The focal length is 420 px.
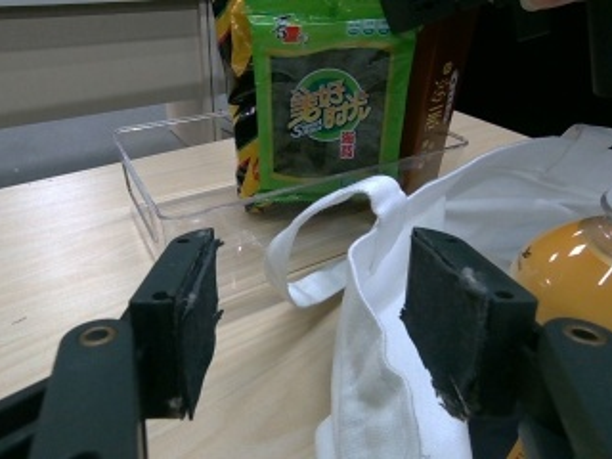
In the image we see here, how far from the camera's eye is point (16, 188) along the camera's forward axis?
38.9 centimetres

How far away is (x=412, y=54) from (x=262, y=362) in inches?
8.88

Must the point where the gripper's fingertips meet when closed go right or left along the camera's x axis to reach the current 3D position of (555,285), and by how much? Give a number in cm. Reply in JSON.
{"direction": "right", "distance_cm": 7.5}

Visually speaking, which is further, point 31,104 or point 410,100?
point 31,104

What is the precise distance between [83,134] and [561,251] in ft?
7.265

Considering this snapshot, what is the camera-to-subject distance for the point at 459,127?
23.52 inches

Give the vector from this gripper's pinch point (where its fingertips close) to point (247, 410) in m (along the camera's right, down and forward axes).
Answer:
(-0.034, 0.090, 0.108)

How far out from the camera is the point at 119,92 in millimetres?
1400

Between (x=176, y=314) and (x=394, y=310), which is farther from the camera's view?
(x=394, y=310)

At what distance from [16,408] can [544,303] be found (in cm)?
14.1

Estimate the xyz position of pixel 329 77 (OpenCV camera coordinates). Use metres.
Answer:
(0.016, -0.105, 0.289)

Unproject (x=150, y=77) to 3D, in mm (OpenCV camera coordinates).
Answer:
(-553, -539, 1436)

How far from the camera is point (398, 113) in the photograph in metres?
0.310

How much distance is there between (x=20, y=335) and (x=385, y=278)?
0.747ft

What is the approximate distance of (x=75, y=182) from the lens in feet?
1.332

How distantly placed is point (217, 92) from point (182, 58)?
18.9cm

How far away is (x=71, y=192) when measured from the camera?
1.280ft

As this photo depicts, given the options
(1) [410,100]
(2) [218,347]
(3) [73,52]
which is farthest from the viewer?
(3) [73,52]

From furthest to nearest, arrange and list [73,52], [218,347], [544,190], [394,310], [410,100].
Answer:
[73,52] → [410,100] → [544,190] → [218,347] → [394,310]

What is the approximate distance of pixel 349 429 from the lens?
0.138 metres

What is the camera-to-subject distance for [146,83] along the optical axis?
1.440m

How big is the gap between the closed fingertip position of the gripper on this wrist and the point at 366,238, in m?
0.061

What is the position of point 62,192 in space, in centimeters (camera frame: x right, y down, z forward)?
(-23.8, -3.6, 38.9)

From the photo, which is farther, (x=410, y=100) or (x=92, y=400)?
(x=410, y=100)

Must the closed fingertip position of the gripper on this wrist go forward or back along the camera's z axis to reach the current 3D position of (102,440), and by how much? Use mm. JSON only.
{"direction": "back", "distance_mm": 66}

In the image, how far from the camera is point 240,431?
21.3cm
